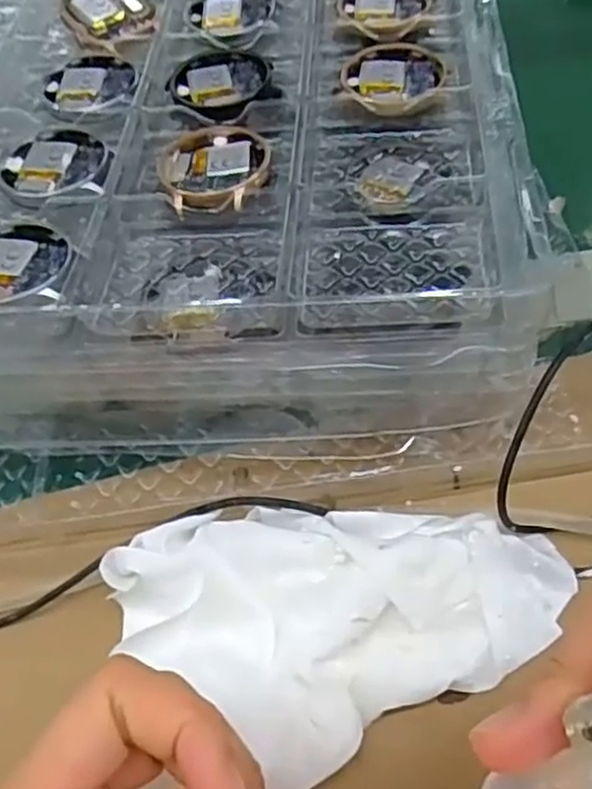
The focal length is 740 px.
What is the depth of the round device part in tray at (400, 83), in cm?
31.8
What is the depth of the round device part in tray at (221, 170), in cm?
29.2
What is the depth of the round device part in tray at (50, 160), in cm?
29.8
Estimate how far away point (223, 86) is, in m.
0.326
